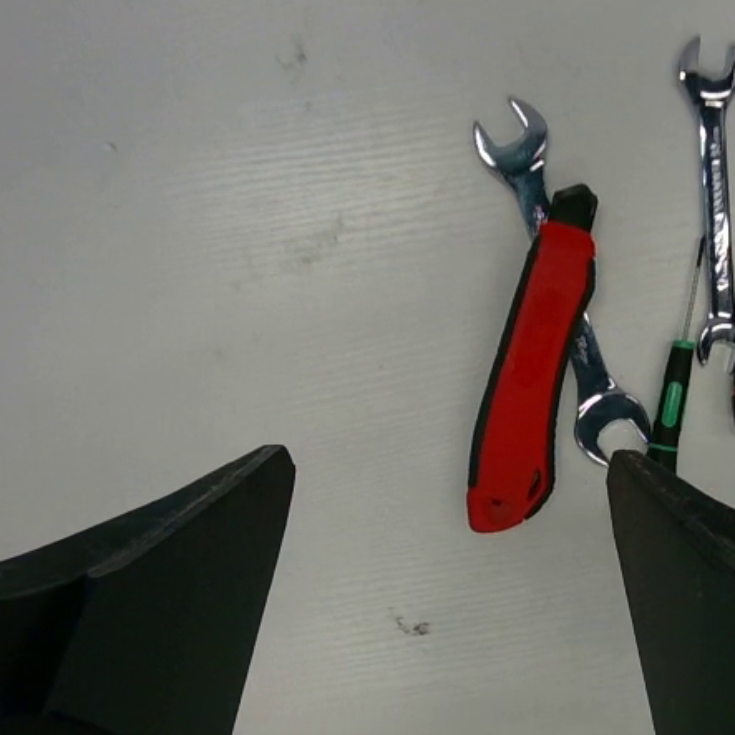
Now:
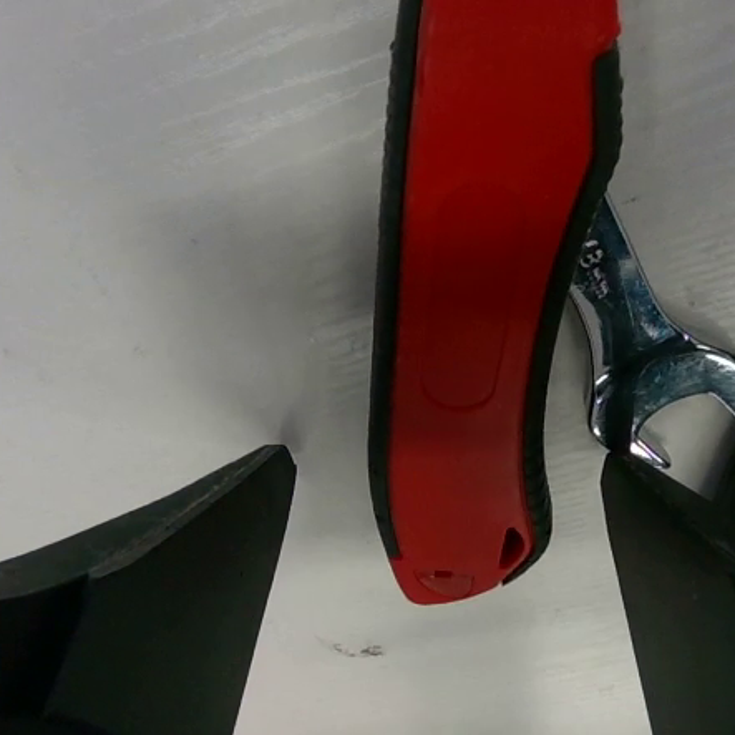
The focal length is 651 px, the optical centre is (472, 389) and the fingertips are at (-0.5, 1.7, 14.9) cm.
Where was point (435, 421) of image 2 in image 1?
[514, 391]
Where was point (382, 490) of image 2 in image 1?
[481, 425]
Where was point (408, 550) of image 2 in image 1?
[481, 479]
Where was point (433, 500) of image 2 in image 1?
[504, 441]
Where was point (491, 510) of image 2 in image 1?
[529, 454]
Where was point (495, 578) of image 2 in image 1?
[523, 510]
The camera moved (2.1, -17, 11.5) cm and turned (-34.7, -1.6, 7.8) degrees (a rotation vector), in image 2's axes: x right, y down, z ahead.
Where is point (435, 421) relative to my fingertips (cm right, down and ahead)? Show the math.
Same point in image 1: (514, 391)
Lens distortion: small
Corrected for the turn = (514, 391) rotated by (34.7, 1.6, -7.8) degrees = (512, -67)
Parallax in y = -67 - 421 = -488 px
Pixels from centre = -67 - 389 = -456 px
Depth = (focal length · move down - pixels from centre · move ahead) / parallax = (651 · (-17) - (-456) · 11.5) / (-488) = (-11067 - (-5244)) / (-488) = -5823 / (-488) = 11.9 cm
Right of the camera = (x - centre x) · depth / focal length = (435 - 472) · 11.9 / 651 = -0.7 cm
Down from the camera = (y - centre y) · depth / focal length = (421 - 389) · 11.9 / 651 = 0.6 cm
From the fingertips = (right, down, depth) - fingertips = (-0.7, 0.6, 11.9) - (-0.5, 1.7, 14.9) = (-0.2, -1.1, -3.0) cm
Between the fingers? no
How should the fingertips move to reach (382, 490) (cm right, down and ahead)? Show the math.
Same point in image 1: (481, 425)
Lens distortion: small
Corrected for the turn = (481, 425) rotated by (34.7, 1.6, -7.8) degrees = (478, -13)
Parallax in y = -13 - 490 = -503 px
Pixels from centre = -13 - 389 = -402 px
Depth = (focal length · move down - pixels from centre · move ahead) / parallax = (651 · (-17) - (-402) · 11.5) / (-503) = (-11067 - (-4623)) / (-503) = -6444 / (-503) = 12.8 cm
Right of the camera = (x - centre x) · depth / focal length = (382 - 472) · 12.8 / 651 = -1.8 cm
Down from the camera = (y - centre y) · depth / focal length = (490 - 389) · 12.8 / 651 = 2.0 cm
From the fingertips = (right, down, depth) - fingertips = (-1.8, 2.0, 12.8) - (-0.5, 1.7, 14.9) = (-1.3, 0.3, -2.1) cm
Between the fingers? maybe
